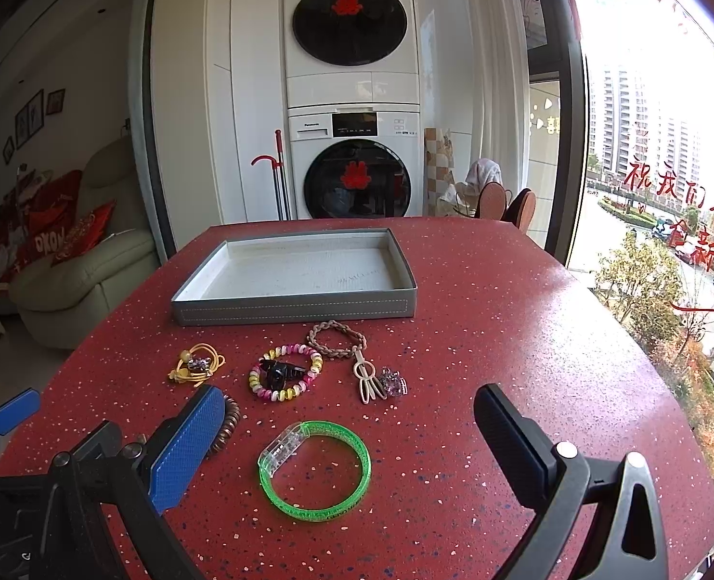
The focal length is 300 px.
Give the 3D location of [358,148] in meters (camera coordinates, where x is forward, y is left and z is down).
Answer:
(1.213, -0.010, -0.633)

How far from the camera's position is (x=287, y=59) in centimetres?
99.1

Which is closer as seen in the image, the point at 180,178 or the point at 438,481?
the point at 438,481

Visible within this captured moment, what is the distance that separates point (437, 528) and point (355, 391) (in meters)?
0.13

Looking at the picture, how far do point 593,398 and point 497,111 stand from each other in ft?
3.96

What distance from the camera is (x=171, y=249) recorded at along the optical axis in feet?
3.70

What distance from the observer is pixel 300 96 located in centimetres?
108.9

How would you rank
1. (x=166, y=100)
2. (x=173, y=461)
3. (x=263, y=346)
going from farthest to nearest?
(x=166, y=100)
(x=263, y=346)
(x=173, y=461)

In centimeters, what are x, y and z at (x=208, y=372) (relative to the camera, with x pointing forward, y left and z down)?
(24.9, 14.1, 7.7)

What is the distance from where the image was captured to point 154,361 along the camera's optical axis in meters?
0.27

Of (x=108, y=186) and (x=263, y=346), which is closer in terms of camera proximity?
(x=263, y=346)

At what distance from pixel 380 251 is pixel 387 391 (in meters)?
0.30

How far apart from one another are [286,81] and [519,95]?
97.6 centimetres

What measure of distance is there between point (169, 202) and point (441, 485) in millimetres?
1308

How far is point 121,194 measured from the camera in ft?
3.73

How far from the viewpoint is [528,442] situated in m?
0.07

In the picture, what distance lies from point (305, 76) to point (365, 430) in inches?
53.48

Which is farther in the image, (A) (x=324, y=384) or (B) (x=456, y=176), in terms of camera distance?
(B) (x=456, y=176)

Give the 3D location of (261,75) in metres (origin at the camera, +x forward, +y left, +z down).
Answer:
(1.043, 0.423, -0.991)

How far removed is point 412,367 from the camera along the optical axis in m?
0.26

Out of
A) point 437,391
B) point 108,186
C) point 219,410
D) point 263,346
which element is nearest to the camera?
point 219,410

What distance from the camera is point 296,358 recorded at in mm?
273

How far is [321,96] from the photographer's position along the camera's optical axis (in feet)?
3.58
